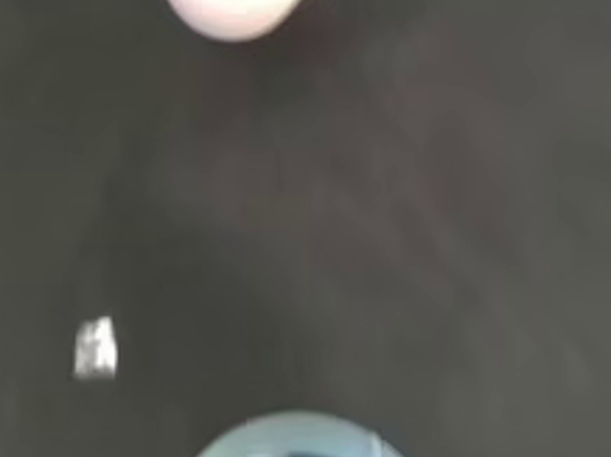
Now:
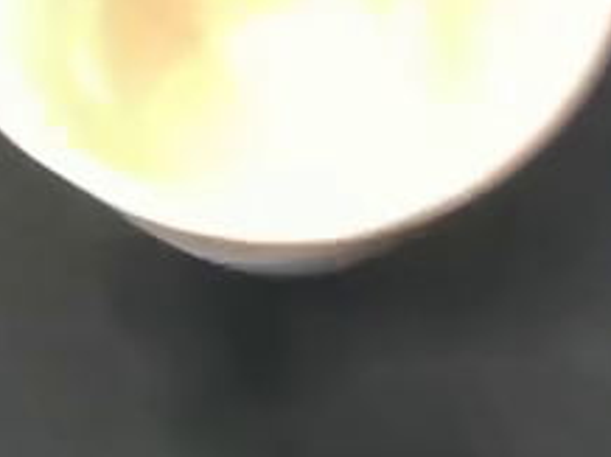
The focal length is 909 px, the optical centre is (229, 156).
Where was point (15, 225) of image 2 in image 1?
[106, 49]
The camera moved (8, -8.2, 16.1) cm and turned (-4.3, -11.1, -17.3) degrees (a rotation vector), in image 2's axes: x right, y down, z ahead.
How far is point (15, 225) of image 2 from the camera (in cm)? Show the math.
In image 1: (106, 49)
Lens distortion: small
With the camera's turn undone = (106, 49) rotated by (4.3, 11.1, 17.3) degrees = (328, -25)
Parallax in x = 328 − 15 = 313 px
Pixels from centre = 328 − 229 = 99 px
Depth = (focal length × move right − pixels from centre × move ahead) / parallax = (909 × 8 − 99 × 16.1) / 313 = (7272 − 1593.9) / 313 = 5678.1 / 313 = 18.1 cm
